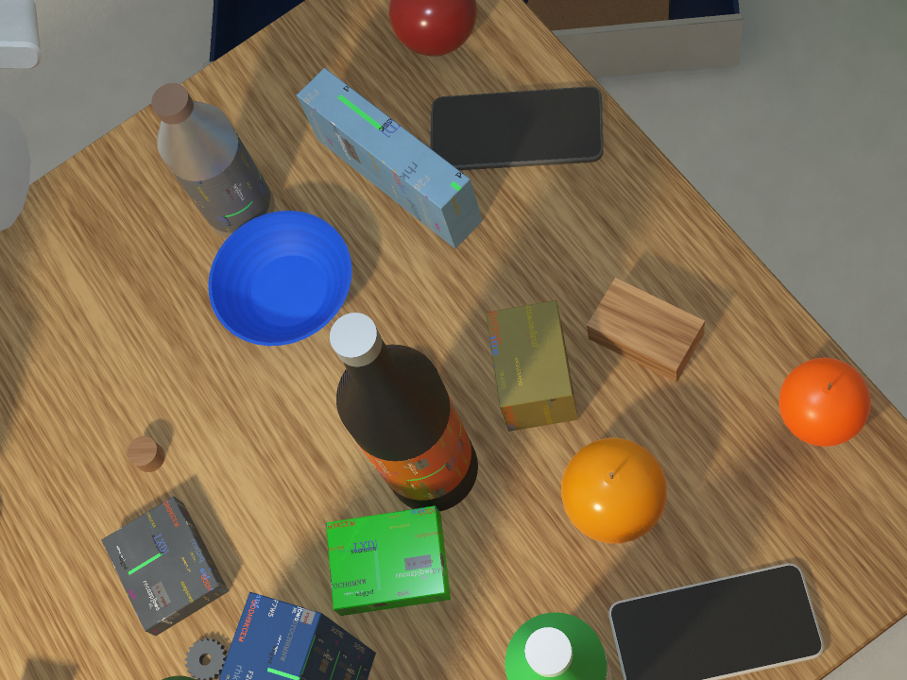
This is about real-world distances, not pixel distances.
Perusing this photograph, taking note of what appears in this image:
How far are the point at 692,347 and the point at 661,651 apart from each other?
24.5cm

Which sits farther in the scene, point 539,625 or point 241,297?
point 241,297

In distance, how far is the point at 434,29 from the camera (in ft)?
3.96

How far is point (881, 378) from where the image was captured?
6.579ft

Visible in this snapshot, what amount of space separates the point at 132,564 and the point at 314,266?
300 millimetres

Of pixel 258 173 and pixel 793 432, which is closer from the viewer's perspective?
pixel 793 432

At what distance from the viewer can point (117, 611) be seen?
111.4cm

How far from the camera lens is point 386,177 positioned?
1.17 metres

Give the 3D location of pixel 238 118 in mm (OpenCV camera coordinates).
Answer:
(-203, -209, 1272)

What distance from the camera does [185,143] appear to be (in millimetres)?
1085

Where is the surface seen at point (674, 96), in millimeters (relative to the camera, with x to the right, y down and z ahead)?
(365, -402, 2231)

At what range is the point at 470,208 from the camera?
3.794 feet

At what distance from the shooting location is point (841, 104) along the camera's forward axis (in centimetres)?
217.9

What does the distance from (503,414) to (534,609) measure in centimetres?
15.6

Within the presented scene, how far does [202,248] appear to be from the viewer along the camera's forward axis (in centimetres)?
122.7

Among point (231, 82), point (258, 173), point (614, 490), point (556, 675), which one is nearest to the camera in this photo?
point (556, 675)

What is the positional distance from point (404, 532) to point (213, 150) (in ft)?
1.13
